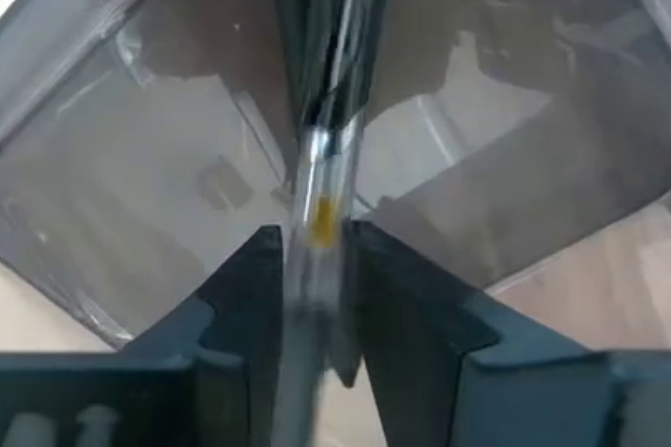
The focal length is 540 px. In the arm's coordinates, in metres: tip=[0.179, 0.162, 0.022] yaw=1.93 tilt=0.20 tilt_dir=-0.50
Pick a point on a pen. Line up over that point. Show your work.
Pen: pixel (311, 188)
Where the gripper would land: (312, 247)
Offset right in the picture ≈ -0.001 m
Offset up in the picture ≈ 0.014 m
Picture right, in the arm's axes = (cos(yaw), sin(yaw)) = (cos(1.93), sin(1.93)) = (-0.352, 0.936)
Picture up, in the arm's axes = (-sin(yaw), cos(yaw)) = (-0.936, -0.352)
Move = offset right × picture right + offset up × picture up = -0.001 × (-0.352, 0.936) + 0.014 × (-0.936, -0.352) = (-0.013, -0.006) m
New position = tip + move = (0.179, 0.162) + (-0.013, -0.006) = (0.166, 0.156) m
Distance to move = √((-0.013)² + (-0.006)²) = 0.014 m
Lined up already (within 0.02 m)? 0.014 < 0.02, so yes
